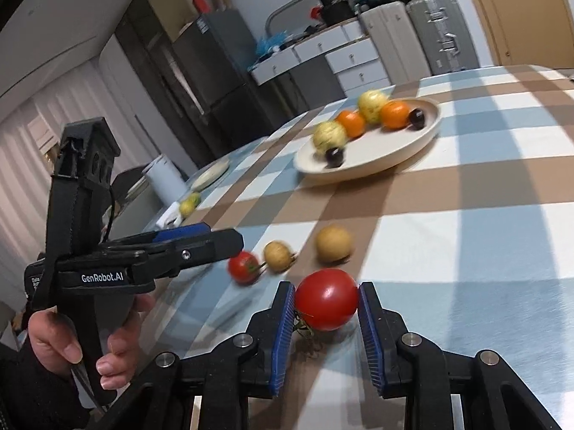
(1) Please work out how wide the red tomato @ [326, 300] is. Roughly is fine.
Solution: Approximately 3 cm.
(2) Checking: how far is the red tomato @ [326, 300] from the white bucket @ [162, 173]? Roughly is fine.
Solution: Around 124 cm.
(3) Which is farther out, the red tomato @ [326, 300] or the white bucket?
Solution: the white bucket
